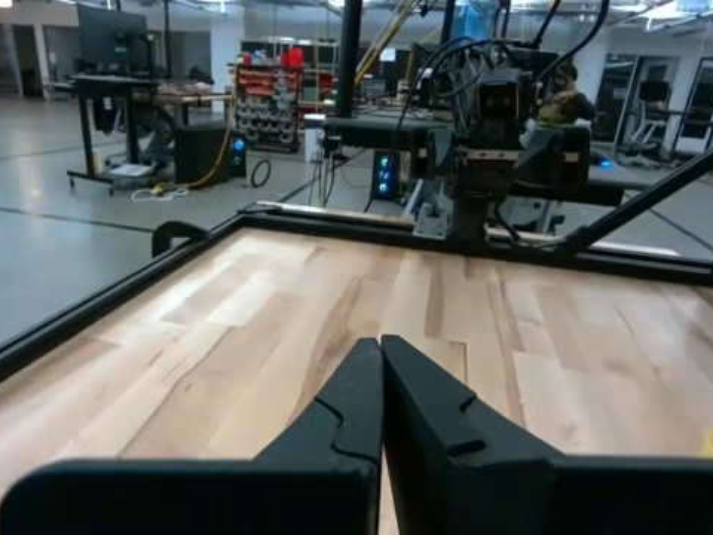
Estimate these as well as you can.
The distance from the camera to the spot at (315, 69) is 4.81 m.
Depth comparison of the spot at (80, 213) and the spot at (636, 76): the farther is the spot at (636, 76).
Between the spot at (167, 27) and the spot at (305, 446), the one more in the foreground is the spot at (305, 446).
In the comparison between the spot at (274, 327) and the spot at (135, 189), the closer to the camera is the spot at (274, 327).
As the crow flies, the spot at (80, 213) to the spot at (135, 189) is 0.86 m.
